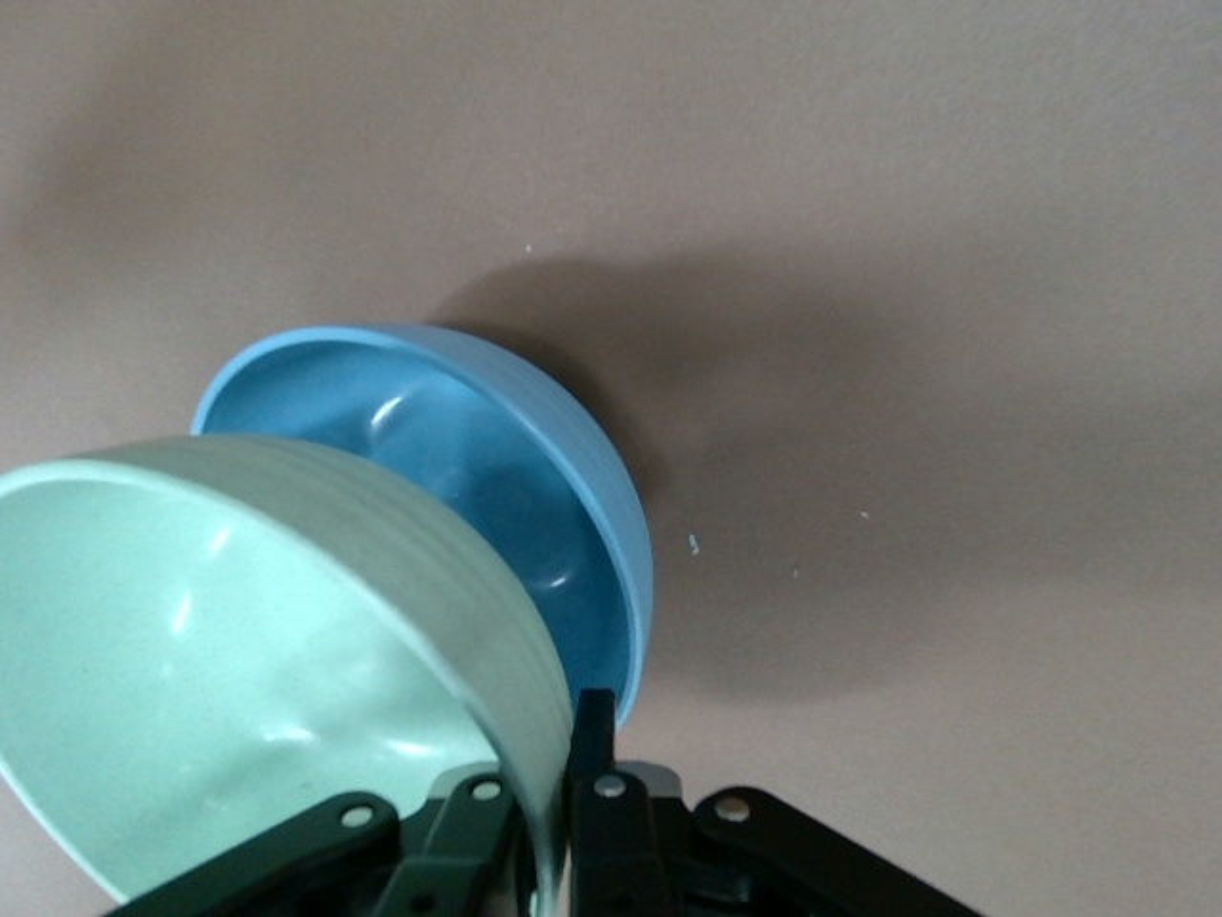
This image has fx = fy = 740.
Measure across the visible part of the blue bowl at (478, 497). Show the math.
Physical span ≈ 11.5 cm
Edge pixels: (273, 336), (653, 599)
Span in the image = √((653 - 273)² + (599 - 336)²) = 462 px
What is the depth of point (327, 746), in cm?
17.9
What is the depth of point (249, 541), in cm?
16.8
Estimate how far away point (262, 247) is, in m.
0.230
